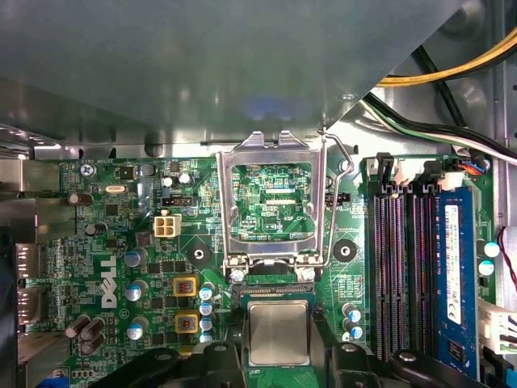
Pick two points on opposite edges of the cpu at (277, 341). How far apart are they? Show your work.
Actual size ≈ 3.3 cm
Opposite edges: (277, 300), (277, 366)
Apparent size = 366 - 300 = 66 px
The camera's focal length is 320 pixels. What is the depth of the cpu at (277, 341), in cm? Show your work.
Distance from the camera = focal length · actual size / apparent size = 320 · 3.3 / 66 = 16.0 cm
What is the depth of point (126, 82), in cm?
8.4
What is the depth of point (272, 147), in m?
0.14
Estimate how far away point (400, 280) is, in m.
0.16
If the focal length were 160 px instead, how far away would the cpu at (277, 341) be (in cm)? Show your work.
Distance from the camera = focal length · actual size / apparent size = 160 · 3.3 / 66 = 8.0 cm
